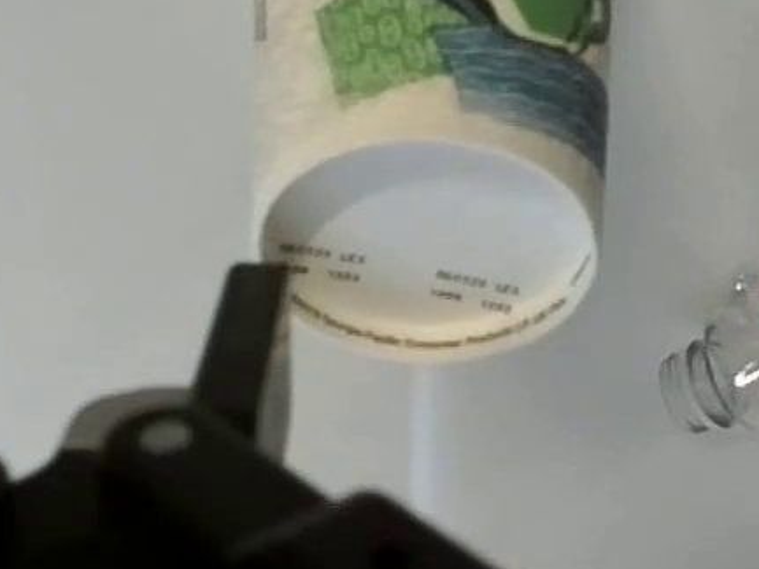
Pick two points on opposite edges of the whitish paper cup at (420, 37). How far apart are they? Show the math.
Real size ~ 6.4 cm
Edges: (258, 42), (608, 32)
Size in the image = sqrt((608 - 258)**2 + (42 - 32)**2) = 350 px
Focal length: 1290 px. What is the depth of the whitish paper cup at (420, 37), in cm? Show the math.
Distance = focal length * real size / size in the image = 1290 * 6.4 / 350 = 23.6 cm
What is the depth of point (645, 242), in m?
0.384
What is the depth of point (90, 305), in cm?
41.6
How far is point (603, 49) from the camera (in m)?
0.241
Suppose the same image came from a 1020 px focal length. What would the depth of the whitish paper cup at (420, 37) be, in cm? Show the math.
Distance = focal length * real size / size in the image = 1020 * 6.4 / 350 = 18.7 cm
